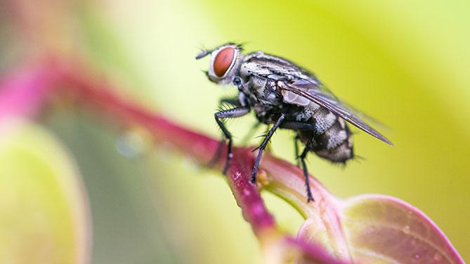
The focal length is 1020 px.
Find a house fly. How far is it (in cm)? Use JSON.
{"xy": [284, 104], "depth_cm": 5.2}
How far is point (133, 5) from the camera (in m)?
0.069
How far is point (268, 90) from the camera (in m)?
0.052
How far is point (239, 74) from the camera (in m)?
0.053
